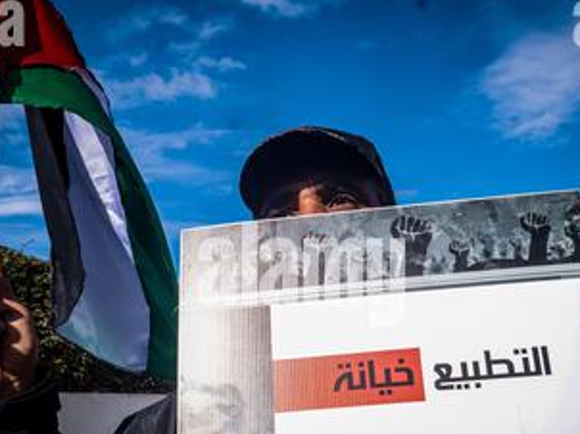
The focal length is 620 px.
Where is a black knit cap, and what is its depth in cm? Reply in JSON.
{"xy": [312, 162], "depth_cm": 85.2}
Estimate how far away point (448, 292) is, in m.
0.459
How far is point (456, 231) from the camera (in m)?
0.465
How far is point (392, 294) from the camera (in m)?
0.459
